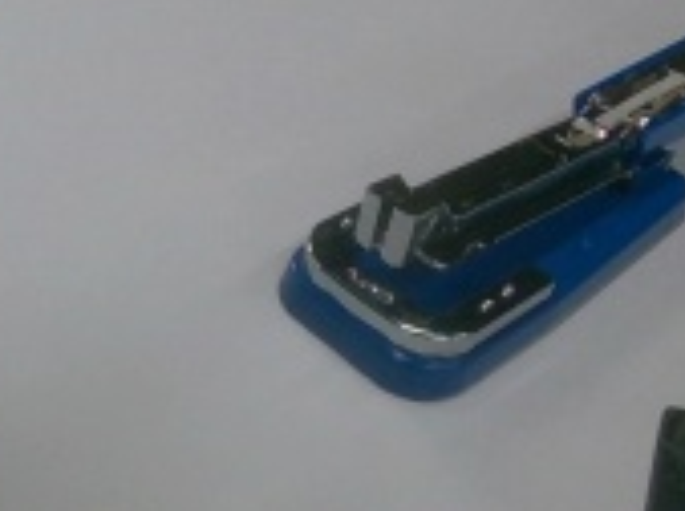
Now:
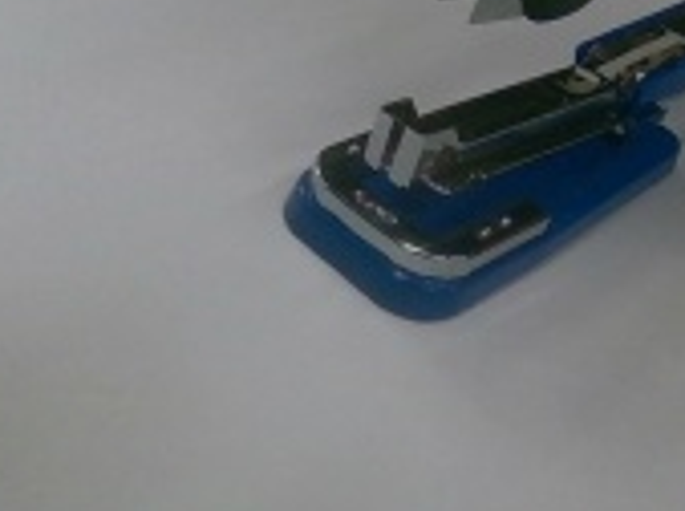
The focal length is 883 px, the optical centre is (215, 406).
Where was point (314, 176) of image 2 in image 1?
[307, 254]
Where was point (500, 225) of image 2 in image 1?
[502, 295]
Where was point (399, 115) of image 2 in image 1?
[387, 195]
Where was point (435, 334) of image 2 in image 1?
[438, 413]
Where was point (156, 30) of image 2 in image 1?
[146, 104]
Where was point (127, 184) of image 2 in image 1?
[119, 272]
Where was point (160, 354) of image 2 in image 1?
[154, 456]
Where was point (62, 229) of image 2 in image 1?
[54, 325]
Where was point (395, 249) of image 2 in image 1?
[393, 330]
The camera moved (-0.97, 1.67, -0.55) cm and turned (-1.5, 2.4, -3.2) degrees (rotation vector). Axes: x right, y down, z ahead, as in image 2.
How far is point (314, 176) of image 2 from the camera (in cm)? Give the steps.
Match in image 1: (307, 254)
Lens distortion: small
Without the rotation = (307, 254) rotated by (1.5, -2.4, 3.2) degrees = (279, 235)
Parallax in y = 235 - 176 = 59 px
Pixels from centre = 235 - 406 = -171 px
Depth = (focal length * move down - pixels from centre * move ahead) / parallax = (883 * 1.67 - (-171) * (-0.55)) / 59 = (1474.61 - 94.05) / 59 = 1380.56 / 59 = 23.4 cm
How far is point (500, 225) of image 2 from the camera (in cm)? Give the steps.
Match in image 1: (502, 295)
Lens distortion: small
Without the rotation = (502, 295) rotated by (1.5, -2.4, 3.2) degrees = (469, 288)
Parallax in y = 288 - 225 = 63 px
Pixels from centre = 288 - 406 = -118 px
Depth = (focal length * move down - pixels from centre * move ahead) / parallax = (883 * 1.67 - (-118) * (-0.55)) / 63 = (1474.61 - 64.9) / 63 = 1409.71 / 63 = 22.4 cm
